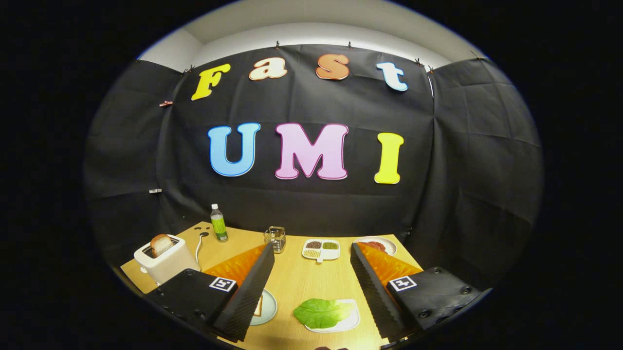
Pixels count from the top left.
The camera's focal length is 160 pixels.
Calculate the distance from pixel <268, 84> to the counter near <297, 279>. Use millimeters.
around 1058 mm
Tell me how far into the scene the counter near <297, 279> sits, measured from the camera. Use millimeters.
around 434 mm
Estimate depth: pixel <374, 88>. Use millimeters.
around 725 mm
